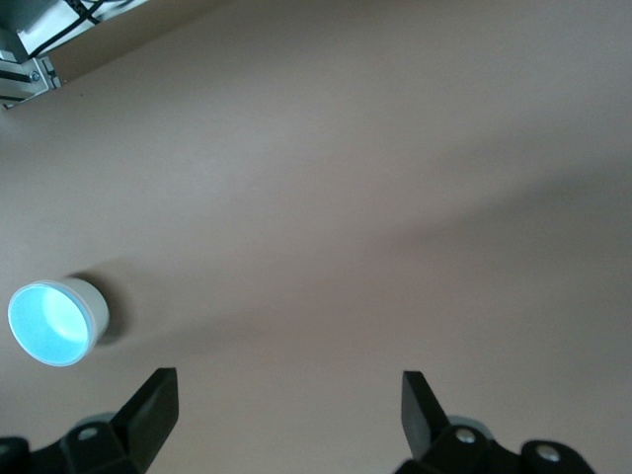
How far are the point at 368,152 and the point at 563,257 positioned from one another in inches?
10.53

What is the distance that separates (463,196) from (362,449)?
0.400 metres

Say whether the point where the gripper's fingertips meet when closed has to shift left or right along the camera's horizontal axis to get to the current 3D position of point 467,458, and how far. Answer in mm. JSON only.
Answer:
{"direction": "right", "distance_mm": 48}

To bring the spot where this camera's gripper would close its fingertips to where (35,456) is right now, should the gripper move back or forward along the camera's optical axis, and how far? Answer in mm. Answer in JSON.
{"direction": "back", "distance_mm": 61}

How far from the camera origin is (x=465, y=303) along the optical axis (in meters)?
0.490

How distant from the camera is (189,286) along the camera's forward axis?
54.1cm

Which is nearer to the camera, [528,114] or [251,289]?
[528,114]

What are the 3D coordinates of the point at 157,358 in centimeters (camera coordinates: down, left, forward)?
(18.4, 24.5, 57.9)

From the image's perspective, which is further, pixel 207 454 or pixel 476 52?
pixel 207 454

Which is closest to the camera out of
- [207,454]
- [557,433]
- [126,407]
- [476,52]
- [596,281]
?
[126,407]

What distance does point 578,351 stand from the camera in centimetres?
48.5

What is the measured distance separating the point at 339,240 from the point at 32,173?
0.441 meters

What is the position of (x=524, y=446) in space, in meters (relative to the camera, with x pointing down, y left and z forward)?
(0.055, -0.054, 0.099)

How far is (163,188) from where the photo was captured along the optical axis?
51.0cm

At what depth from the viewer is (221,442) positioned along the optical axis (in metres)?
0.602

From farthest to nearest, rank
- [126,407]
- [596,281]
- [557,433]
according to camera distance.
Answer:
1. [557,433]
2. [596,281]
3. [126,407]

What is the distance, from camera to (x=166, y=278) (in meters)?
0.543

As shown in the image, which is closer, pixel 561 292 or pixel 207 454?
pixel 561 292

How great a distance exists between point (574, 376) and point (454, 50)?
1.429 ft

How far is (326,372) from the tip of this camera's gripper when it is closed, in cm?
40.4

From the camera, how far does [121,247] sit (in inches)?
21.29

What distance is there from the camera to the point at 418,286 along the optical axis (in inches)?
19.43

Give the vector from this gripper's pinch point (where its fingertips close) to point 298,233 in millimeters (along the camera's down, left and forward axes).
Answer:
(-66, 15, 334)

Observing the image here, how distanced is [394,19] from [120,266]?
0.483 m

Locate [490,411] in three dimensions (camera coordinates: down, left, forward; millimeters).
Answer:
(239, -237, 523)

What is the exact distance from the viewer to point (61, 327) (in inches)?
22.54

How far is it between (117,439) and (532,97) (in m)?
0.481
